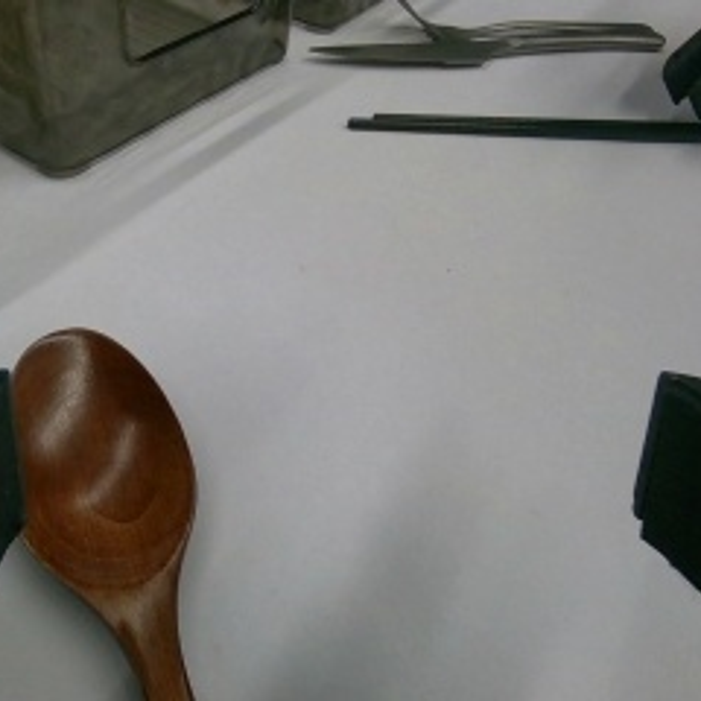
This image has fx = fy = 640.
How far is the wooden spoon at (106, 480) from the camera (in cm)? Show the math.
Physical size ~ 7.5 cm
Endpoints: (93, 332), (123, 652)
Size in the image = sqrt((123 - 93)**2 + (652 - 332)**2) = 321 px
Depth = focal length * physical size / size in the image = 640 * 7.5 / 321 = 15.0 cm
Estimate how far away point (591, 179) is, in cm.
27.5
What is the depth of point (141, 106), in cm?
24.1
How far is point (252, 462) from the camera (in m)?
0.165
